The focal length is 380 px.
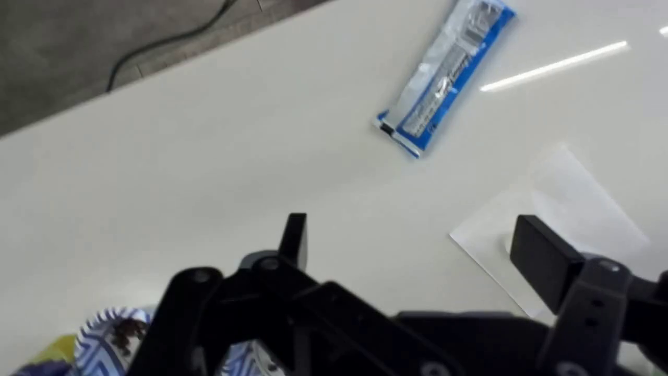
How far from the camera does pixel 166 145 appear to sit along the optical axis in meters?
0.404

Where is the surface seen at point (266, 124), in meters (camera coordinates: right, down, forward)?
(-0.069, -0.064, 0.378)

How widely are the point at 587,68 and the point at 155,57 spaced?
1525 mm

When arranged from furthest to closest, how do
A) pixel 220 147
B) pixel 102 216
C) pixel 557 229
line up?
pixel 102 216, pixel 220 147, pixel 557 229

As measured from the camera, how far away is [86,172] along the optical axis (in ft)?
1.405

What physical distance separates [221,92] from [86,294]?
305mm

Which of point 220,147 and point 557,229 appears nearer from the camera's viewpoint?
point 557,229

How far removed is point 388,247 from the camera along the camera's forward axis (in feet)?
1.233

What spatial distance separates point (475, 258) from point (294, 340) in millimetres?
295

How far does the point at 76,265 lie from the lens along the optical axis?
1.504 ft

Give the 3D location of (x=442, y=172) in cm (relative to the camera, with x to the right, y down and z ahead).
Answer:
(9.8, -1.6, 35.5)

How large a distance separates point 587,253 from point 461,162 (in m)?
0.134

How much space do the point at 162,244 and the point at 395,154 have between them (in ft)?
0.909

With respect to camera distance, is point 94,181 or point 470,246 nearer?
point 470,246

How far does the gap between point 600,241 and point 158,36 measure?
1566mm

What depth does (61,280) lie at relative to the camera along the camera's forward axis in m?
0.469

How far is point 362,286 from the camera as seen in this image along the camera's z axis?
1.271ft

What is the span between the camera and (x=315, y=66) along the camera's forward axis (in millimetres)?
358

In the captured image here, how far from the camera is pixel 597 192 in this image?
32.3 centimetres

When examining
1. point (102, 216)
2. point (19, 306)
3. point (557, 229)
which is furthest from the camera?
point (19, 306)

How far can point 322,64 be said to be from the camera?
357 mm

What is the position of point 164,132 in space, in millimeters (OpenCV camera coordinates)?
(-180, -60, 401)
